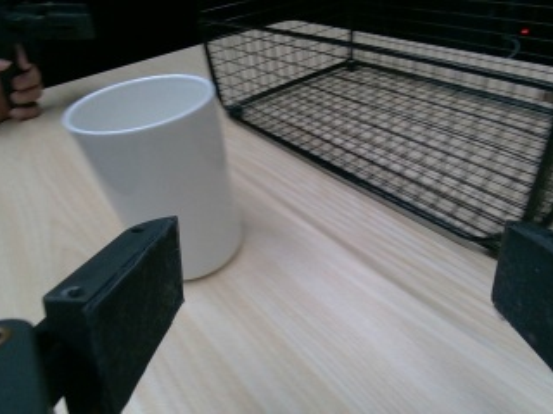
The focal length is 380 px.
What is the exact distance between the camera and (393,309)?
198mm

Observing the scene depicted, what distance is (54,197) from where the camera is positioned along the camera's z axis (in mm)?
325

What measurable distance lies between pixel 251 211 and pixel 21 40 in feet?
1.088

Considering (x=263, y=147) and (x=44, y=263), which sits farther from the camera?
(x=263, y=147)

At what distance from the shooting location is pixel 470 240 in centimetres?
21.7

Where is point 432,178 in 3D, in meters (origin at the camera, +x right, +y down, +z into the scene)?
(0.120, -0.022, 0.280)

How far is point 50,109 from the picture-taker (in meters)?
0.493

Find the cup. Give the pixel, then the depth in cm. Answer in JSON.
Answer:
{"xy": [158, 169], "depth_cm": 17.6}

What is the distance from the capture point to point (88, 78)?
0.584 metres

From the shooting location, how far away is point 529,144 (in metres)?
0.311

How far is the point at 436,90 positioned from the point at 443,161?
0.152 meters

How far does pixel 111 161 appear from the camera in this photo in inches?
6.80

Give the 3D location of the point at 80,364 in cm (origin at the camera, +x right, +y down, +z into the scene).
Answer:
(-3.2, 2.6, 6.2)

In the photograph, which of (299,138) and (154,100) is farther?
(299,138)

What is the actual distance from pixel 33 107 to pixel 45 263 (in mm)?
300

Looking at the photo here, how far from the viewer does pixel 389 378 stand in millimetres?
170

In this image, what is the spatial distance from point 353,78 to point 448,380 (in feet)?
1.248

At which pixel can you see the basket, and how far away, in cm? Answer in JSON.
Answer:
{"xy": [443, 121], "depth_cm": 35.7}
